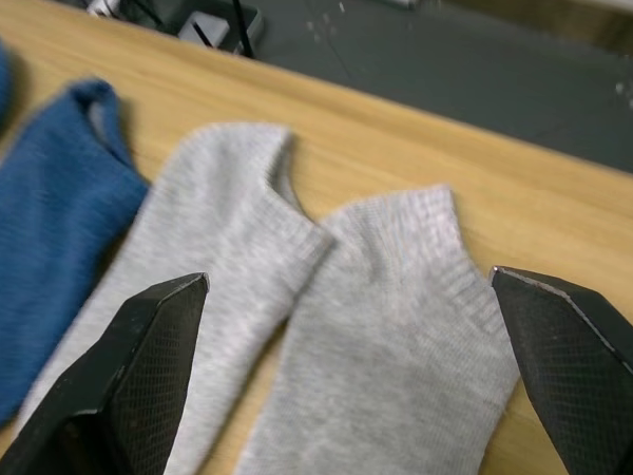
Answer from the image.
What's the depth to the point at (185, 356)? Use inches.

3.5

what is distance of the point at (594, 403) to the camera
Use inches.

2.6

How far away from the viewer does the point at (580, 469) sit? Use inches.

2.7

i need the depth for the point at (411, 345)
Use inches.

6.9

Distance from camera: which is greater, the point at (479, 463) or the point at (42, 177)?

point at (42, 177)

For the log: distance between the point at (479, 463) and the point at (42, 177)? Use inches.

10.5

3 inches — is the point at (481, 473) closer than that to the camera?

No.

